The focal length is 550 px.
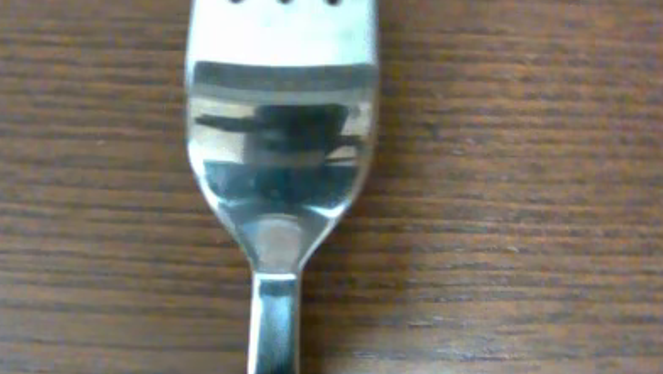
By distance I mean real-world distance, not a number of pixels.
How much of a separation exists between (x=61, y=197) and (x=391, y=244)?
57 mm

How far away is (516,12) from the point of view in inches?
3.84

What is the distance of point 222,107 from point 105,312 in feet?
0.136

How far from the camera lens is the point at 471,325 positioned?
0.099 metres

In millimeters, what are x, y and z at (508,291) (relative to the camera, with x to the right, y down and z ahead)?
(31, 19, 100)

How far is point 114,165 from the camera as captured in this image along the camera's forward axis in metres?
0.090

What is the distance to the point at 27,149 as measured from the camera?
0.088 m

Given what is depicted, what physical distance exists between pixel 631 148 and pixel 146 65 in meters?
0.084

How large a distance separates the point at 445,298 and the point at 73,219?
0.066 m

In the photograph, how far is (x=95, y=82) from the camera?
0.089 metres

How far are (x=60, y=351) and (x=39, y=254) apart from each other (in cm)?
1.8

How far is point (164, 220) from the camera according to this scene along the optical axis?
9.2cm

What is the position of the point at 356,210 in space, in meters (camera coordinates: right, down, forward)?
(0.004, 0.004, 0.096)

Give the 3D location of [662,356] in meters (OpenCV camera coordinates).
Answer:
(0.059, 0.031, 0.104)

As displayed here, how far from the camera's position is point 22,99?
0.088 metres

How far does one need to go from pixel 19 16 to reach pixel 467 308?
0.300 ft

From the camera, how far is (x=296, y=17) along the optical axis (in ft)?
0.286

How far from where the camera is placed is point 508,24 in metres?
0.097
